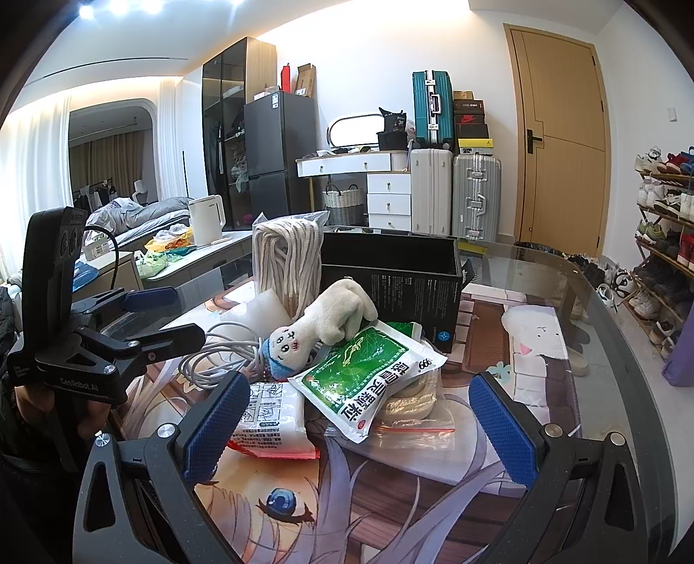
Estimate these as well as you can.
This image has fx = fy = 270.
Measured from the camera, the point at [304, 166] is 2035 mm away.
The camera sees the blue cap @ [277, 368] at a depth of 182 mm.
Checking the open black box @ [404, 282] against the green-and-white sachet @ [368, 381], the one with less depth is the green-and-white sachet.
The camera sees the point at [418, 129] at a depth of 1602 mm.
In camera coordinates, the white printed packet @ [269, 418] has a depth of 141 mm.
